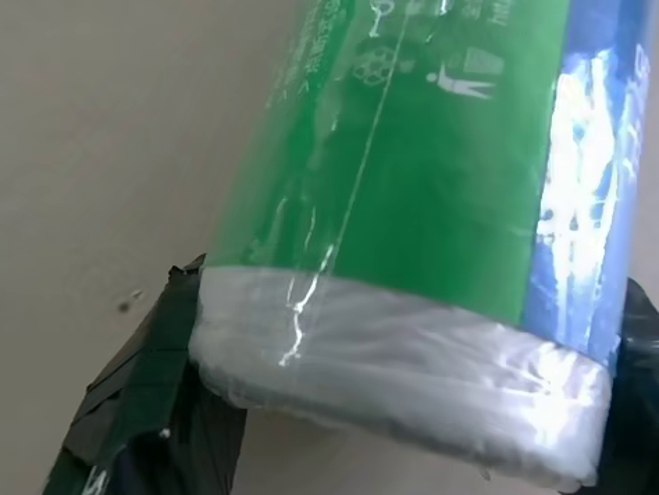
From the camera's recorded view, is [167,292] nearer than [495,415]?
No

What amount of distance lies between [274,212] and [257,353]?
0.053 ft

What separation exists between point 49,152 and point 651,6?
0.108 m

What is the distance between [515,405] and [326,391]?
0.73 inches

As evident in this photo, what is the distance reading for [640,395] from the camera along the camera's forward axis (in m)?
0.063

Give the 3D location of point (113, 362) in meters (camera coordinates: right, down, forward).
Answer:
(-0.028, 0.015, 0.071)

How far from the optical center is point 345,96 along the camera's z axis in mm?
63

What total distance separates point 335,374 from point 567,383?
0.024 meters

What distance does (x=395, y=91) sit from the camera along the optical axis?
0.203 feet

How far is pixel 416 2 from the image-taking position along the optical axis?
0.212 feet

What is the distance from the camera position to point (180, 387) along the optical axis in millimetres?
63

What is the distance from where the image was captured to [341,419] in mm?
57

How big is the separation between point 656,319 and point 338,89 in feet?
0.166

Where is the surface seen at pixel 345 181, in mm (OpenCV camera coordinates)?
(2, -7, 60)

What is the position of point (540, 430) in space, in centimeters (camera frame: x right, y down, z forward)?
(2.1, 1.8, 5.5)

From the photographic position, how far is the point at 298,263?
0.060 metres

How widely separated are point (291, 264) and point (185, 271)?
0.027 meters

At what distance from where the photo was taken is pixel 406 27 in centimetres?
6.4

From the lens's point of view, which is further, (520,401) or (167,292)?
(167,292)

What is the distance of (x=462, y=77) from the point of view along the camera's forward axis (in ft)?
0.201
